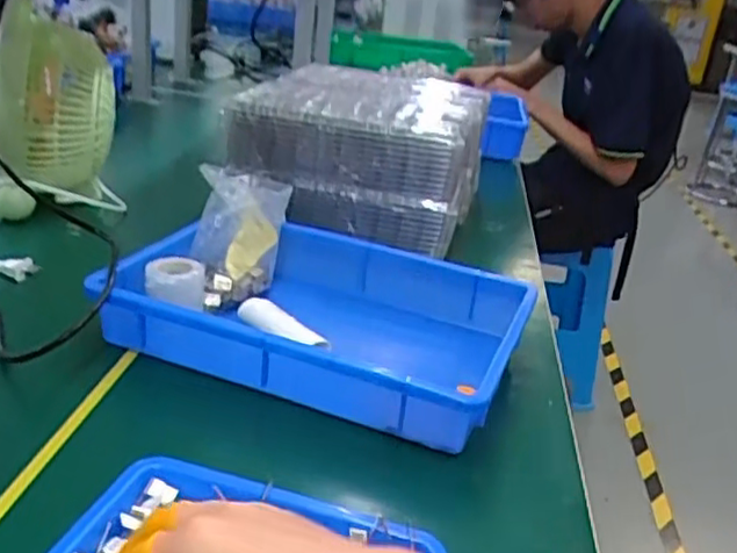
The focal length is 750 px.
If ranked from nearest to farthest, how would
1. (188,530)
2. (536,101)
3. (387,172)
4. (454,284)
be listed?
(188,530) < (454,284) < (387,172) < (536,101)

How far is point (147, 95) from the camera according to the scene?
1620mm

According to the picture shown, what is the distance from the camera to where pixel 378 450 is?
2.000 feet

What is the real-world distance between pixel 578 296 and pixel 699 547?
0.671m

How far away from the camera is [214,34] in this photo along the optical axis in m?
2.119

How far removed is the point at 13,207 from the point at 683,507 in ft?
5.226

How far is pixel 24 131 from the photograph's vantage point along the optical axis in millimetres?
897

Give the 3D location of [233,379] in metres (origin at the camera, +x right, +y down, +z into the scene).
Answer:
(-0.116, 0.088, 0.648)

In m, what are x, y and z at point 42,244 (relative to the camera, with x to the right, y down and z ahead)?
(-0.405, -0.040, 0.935)

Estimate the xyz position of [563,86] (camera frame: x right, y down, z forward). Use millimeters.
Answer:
(476, -463, 1840)

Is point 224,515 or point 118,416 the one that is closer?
point 224,515

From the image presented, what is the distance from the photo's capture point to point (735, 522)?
6.003ft

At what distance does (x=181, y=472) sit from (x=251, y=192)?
344 mm

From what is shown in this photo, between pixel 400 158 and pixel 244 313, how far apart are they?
285 mm

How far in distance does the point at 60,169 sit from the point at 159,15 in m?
0.855

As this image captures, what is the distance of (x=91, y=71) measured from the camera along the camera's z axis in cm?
90.0

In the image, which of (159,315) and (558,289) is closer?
(159,315)

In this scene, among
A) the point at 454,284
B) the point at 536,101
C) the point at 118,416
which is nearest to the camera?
the point at 118,416

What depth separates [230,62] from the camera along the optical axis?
2.008 metres

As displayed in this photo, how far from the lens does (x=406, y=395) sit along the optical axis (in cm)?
57.0

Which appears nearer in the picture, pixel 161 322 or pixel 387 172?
pixel 161 322

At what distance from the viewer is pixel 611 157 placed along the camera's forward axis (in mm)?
1645

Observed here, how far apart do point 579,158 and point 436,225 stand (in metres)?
1.247
